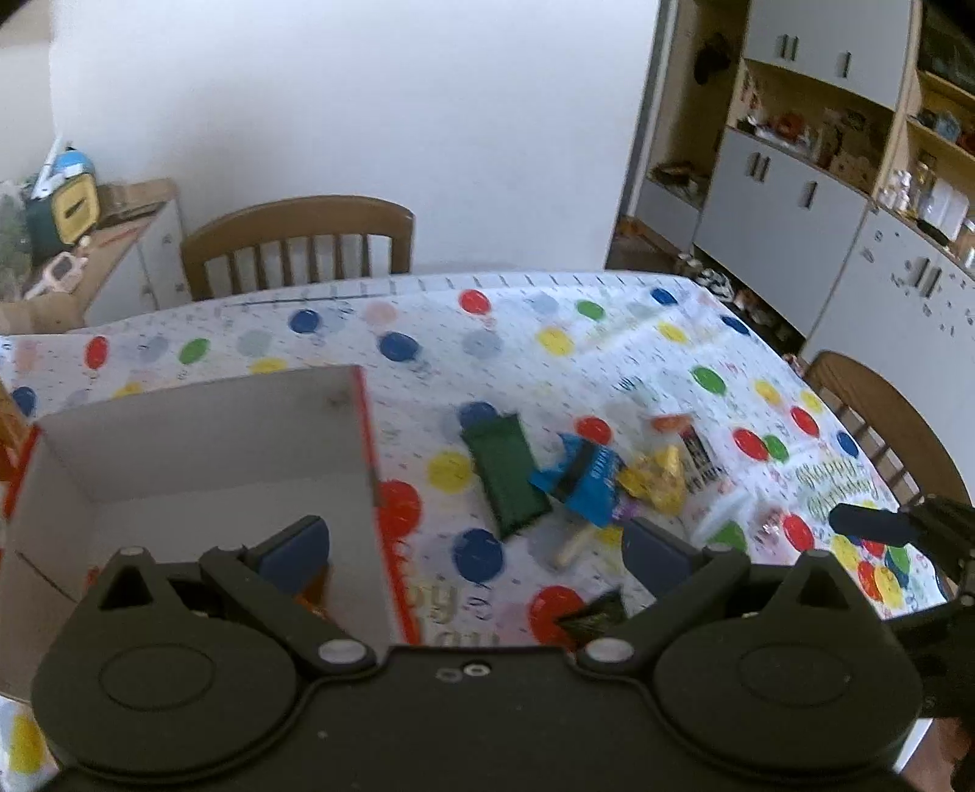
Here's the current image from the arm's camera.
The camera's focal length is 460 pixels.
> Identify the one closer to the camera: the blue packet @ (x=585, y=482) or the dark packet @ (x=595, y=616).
It's the dark packet.
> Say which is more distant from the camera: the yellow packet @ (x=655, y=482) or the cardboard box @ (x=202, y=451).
Looks like the yellow packet.
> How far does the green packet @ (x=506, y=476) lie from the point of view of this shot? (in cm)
Its depth is about 33.1 cm.
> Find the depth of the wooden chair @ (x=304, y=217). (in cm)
72.5 cm, roughly.
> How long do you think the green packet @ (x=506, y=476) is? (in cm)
8.7 cm end to end.
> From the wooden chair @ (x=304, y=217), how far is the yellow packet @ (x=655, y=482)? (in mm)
~723 mm
